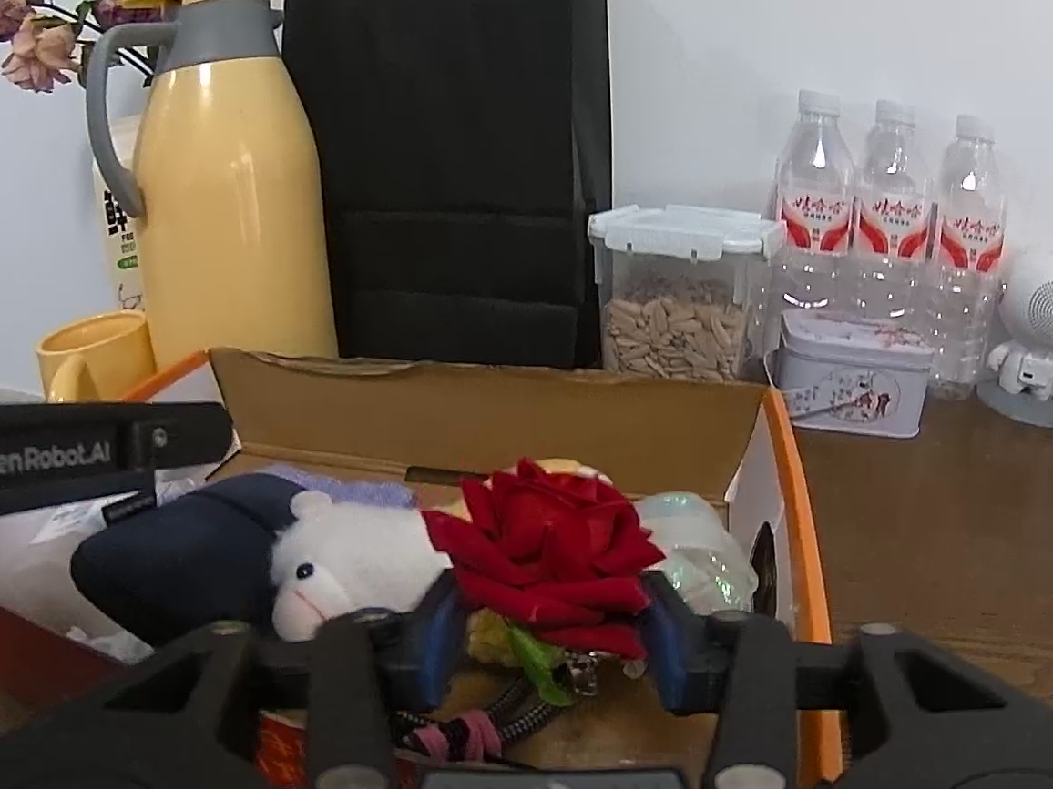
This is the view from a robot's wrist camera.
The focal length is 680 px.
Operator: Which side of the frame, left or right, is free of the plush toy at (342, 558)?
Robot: right
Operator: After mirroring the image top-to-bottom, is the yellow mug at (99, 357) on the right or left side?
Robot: left
